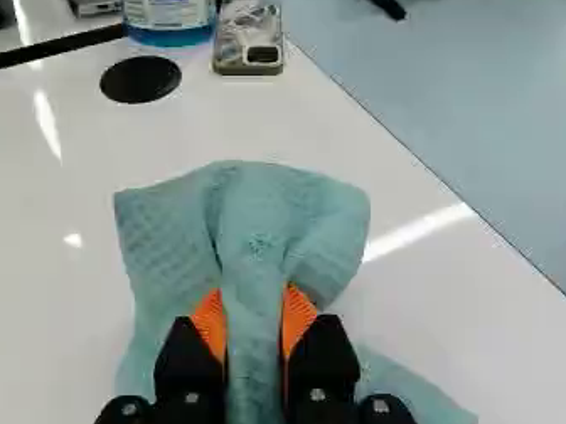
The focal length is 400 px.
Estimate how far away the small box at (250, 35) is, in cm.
47.5
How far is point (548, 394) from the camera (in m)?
0.25
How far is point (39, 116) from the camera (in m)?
0.41
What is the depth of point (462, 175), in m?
1.46
